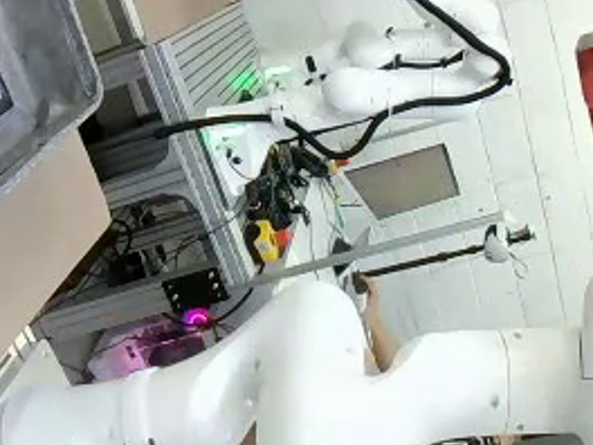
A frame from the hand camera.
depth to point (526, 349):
0.743 m
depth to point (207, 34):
2.174 m
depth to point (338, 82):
1.804 m
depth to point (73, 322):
2.069 m
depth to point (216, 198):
1.913 m
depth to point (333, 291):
0.853 m
